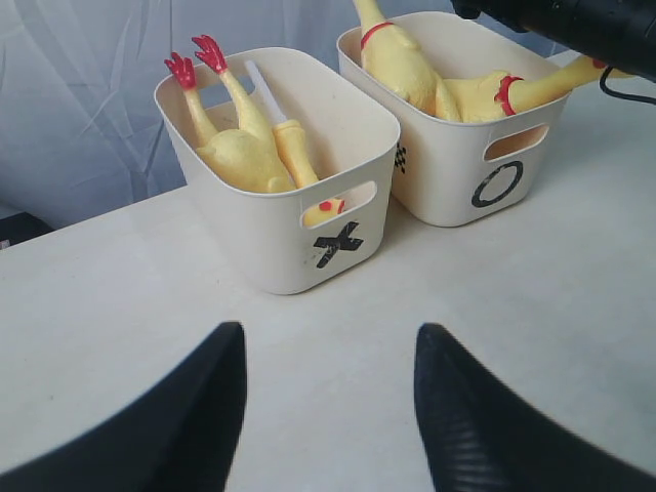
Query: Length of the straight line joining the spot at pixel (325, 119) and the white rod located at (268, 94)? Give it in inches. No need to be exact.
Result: Close to 3 in.
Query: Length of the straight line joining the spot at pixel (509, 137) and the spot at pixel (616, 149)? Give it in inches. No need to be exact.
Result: Close to 10 in.
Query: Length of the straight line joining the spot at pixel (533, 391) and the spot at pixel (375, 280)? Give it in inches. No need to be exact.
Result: Close to 7 in.
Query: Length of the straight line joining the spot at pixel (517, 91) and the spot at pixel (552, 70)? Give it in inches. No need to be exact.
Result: Close to 2 in.
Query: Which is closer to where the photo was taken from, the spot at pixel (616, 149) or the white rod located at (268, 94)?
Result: Looks like the white rod located at (268, 94).
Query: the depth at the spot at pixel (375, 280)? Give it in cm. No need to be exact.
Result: The camera is 53 cm from the spot at pixel (375, 280).
